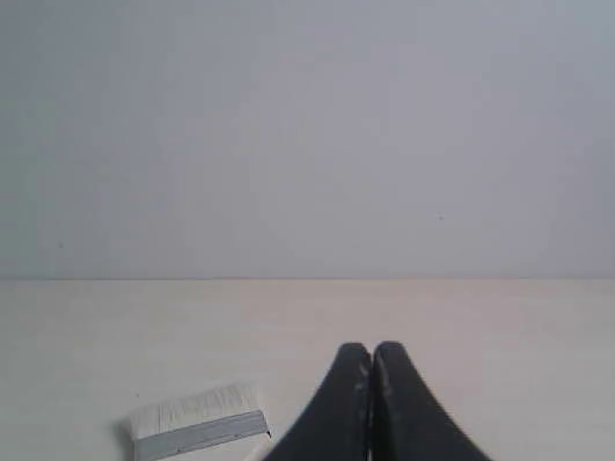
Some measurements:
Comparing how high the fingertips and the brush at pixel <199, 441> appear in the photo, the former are higher.
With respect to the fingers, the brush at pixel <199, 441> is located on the left.
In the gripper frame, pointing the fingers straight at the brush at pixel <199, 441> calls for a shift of 12.4 cm to the left and 23.2 cm down.
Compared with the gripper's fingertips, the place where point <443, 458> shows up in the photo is lower.
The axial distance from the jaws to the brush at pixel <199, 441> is 24.9 cm.
